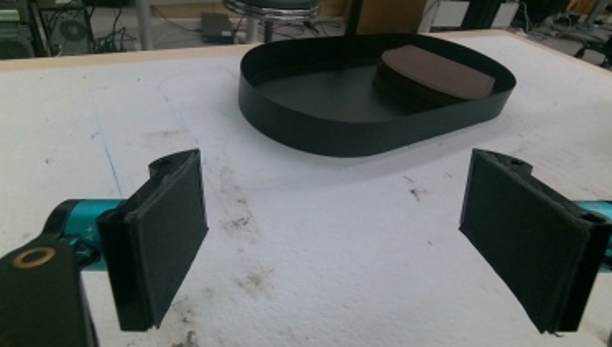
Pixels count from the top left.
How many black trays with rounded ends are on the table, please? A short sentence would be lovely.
There is one black tray with rounded ends on the table.
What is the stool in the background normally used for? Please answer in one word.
Sitting
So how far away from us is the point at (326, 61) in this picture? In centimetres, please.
37.9 centimetres
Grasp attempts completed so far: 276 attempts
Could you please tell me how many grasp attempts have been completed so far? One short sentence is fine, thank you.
So far, 276 grasp attempts have been completed.
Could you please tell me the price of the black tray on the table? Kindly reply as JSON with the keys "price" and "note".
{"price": null, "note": "The photo does not show what the tray cost, so I can't tell."}
